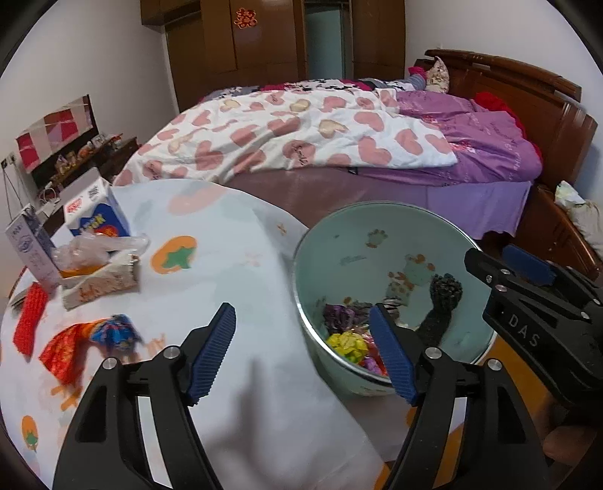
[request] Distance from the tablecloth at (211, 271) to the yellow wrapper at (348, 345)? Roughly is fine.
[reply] 19 cm
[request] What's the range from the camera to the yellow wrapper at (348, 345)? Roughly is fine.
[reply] 28 cm
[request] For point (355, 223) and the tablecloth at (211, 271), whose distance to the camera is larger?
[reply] Point (355, 223)
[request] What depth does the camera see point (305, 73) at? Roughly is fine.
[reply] 243 cm
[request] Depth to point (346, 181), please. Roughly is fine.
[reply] 72 cm
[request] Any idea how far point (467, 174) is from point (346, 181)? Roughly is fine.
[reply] 46 cm
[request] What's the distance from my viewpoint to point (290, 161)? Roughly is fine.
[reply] 70 cm
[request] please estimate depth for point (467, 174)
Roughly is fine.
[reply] 65 cm
